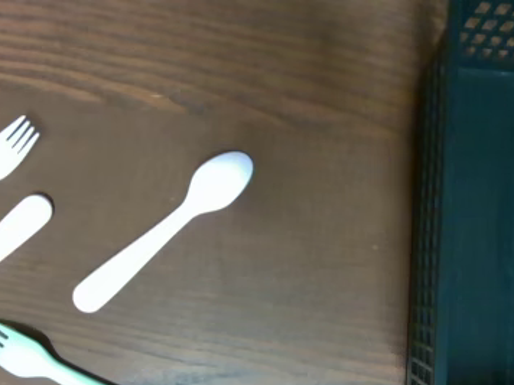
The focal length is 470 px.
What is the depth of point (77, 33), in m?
0.34
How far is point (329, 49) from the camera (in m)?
0.35
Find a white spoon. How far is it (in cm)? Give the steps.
Pixel: (220, 180)
Edges: (84, 311), (246, 155)
Apparent span = sqrt((246 - 84)^2 + (311 - 155)^2) = 225 px
Physical span: about 15.9 cm
Depth = focal length * physical span / apparent span = 470 * 15.9 / 225 = 33.2 cm
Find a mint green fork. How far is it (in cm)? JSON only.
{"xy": [20, 355], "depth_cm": 31.8}
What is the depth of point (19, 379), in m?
0.33
